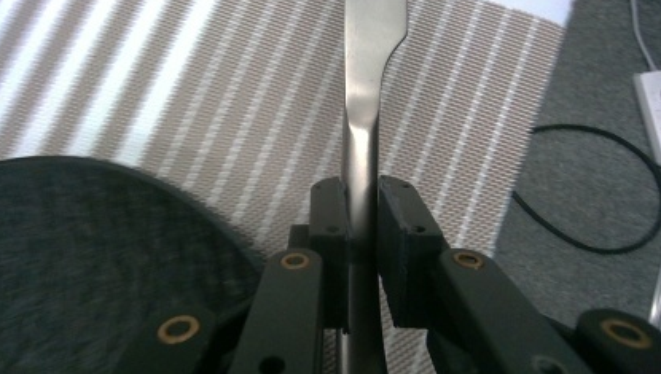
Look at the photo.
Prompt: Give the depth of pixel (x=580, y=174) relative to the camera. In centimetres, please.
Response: 64.6 centimetres.

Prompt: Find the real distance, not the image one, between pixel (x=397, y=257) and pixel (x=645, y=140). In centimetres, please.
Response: 83.5 centimetres.

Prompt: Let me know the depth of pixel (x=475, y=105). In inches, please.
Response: 5.9 inches.

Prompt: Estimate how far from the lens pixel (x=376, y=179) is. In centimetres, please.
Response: 10.6 centimetres.

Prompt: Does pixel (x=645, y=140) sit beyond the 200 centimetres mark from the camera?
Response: No.

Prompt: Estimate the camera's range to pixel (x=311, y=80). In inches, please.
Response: 6.1 inches.

